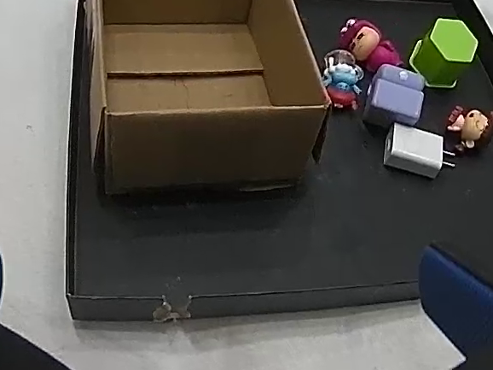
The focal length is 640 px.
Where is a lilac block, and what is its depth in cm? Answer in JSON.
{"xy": [396, 96], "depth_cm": 50.1}
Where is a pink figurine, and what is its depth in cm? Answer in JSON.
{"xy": [362, 41], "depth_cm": 56.0}
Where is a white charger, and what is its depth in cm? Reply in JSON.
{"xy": [417, 152], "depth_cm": 48.9}
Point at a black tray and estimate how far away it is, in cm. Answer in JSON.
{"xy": [306, 253], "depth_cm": 43.9}
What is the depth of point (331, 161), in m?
0.50
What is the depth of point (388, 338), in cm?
39.9
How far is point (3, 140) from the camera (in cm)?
47.9
